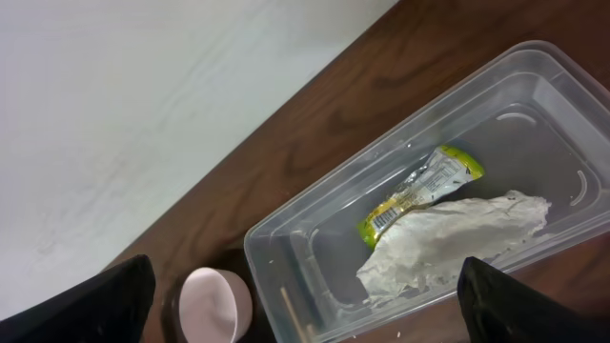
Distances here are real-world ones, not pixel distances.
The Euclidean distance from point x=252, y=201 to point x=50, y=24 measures 12.1 inches.
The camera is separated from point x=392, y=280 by 12.4 inches.
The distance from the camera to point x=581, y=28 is 10.8 inches.
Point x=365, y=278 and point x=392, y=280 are 1.1 inches apart.
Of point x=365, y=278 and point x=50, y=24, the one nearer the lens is point x=50, y=24.
